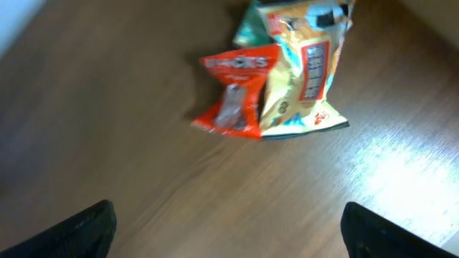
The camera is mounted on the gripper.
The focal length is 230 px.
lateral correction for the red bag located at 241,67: right
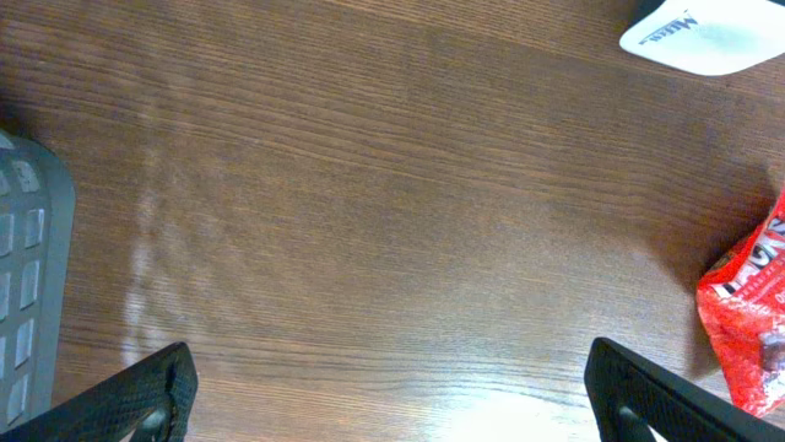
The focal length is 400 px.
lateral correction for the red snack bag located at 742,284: right
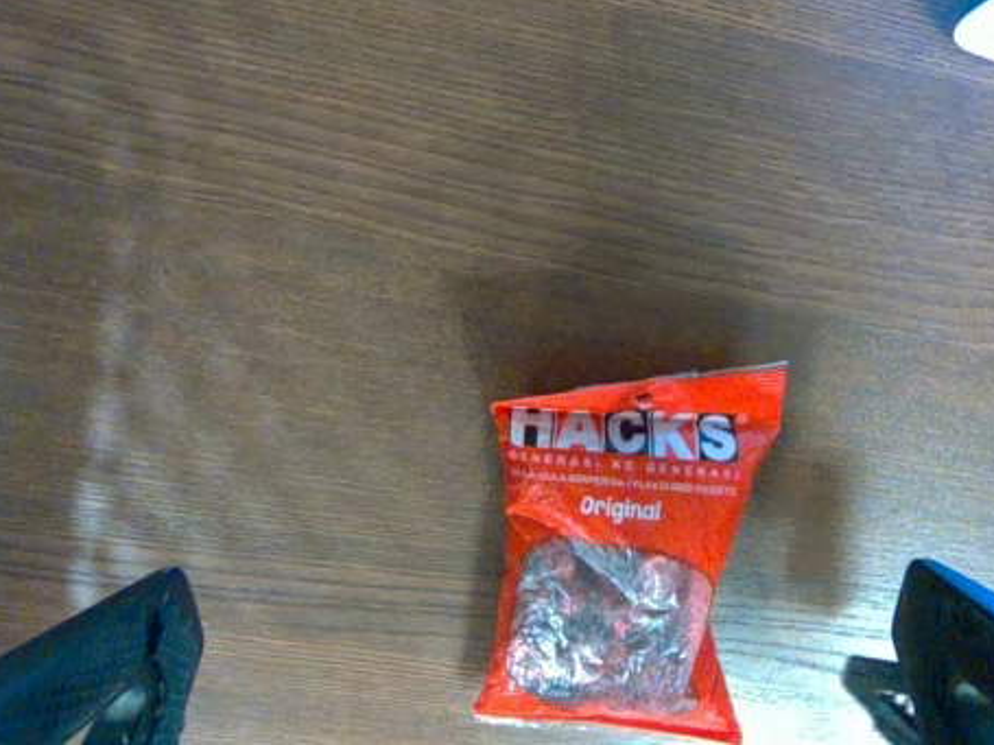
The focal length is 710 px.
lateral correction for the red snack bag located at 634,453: right
